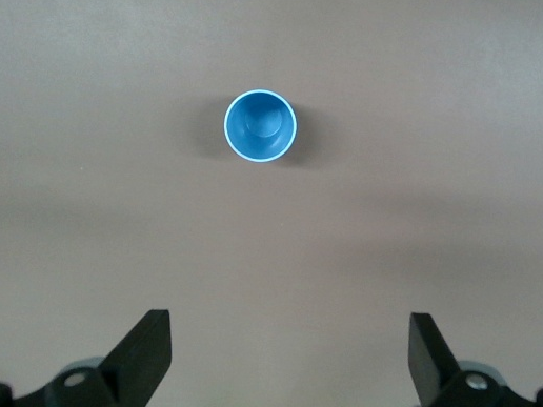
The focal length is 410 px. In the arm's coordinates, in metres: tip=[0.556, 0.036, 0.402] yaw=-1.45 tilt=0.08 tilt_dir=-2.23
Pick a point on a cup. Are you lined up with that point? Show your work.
Cup: at (260, 121)
Spot straight below the gripper: (292, 166)
Offset right in the image: about -0.041 m
Offset up in the image: about 0.062 m
Image right, in the arm's axes = (cos(yaw), sin(yaw)) = (cos(-1.45), sin(-1.45)) = (0.121, -0.993)
Image up, in the arm's axes = (-sin(yaw), cos(yaw)) = (0.993, 0.121)
Move = offset right * image right + offset up * image up = -0.041 * (0.121, -0.993) + 0.062 * (0.993, 0.121) = (0.057, 0.048) m
New position = tip + move = (0.556, 0.036) + (0.057, 0.048) = (0.613, 0.084) m
Length of the move = sqrt(0.057^2 + 0.048^2) = 0.075 m
Lined up (within 0.02 m)? 0.075 >= 0.02, so no
